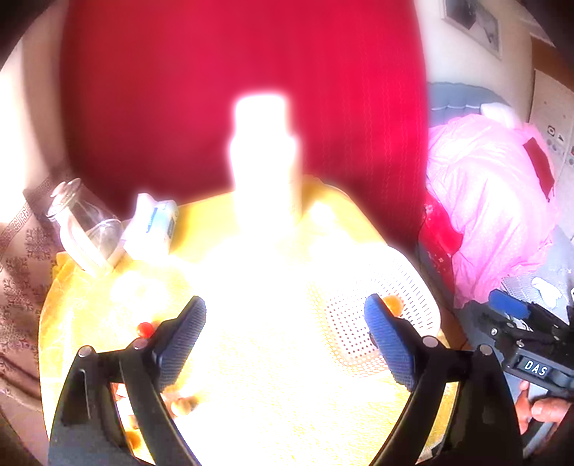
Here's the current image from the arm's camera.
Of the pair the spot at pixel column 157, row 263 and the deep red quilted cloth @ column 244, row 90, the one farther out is the deep red quilted cloth @ column 244, row 90.
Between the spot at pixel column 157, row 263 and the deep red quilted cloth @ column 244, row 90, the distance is 679 mm.
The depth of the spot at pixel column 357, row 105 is 775 mm.
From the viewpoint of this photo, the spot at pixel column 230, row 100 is 696 mm away.
